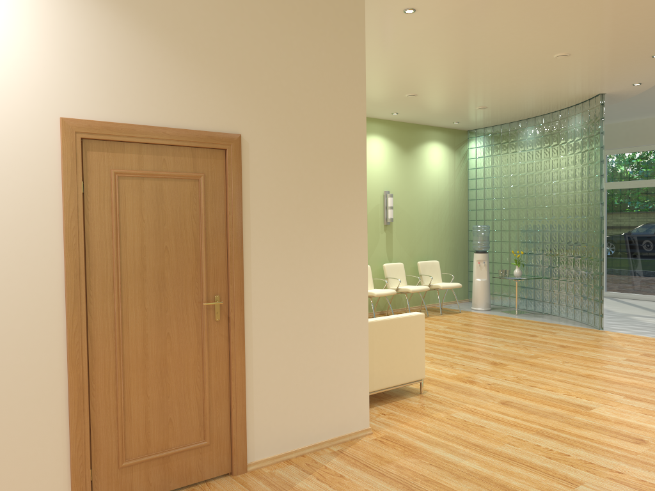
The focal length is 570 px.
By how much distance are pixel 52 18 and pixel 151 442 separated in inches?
91.8

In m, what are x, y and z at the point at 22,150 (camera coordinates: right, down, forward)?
(-1.51, -0.47, 2.80)

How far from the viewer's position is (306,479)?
346 centimetres

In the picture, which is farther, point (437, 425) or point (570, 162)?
point (570, 162)

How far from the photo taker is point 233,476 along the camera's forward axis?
3.52 metres

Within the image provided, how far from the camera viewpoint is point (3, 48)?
2.74m

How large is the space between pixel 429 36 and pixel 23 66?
12.5 feet

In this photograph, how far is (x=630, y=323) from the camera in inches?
337

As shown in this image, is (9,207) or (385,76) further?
(385,76)

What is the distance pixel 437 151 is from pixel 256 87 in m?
7.46

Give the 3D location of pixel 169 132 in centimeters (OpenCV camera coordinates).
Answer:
(-90, -64, 322)

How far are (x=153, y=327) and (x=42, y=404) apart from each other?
2.19ft

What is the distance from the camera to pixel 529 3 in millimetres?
4659

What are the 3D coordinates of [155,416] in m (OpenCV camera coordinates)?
(-0.98, 0.98, 3.24)

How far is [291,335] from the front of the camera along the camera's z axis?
3775 millimetres

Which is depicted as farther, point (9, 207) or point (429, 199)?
point (429, 199)

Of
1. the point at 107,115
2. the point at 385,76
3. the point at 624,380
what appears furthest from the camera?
the point at 385,76

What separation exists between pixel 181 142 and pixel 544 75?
528 cm

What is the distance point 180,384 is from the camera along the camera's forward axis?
3.32 metres

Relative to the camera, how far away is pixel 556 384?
17.8 ft

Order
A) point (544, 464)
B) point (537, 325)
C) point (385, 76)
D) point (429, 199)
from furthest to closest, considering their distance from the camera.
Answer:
point (429, 199) > point (537, 325) > point (385, 76) > point (544, 464)

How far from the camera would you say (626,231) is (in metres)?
11.3

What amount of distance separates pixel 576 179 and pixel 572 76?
7.26 ft
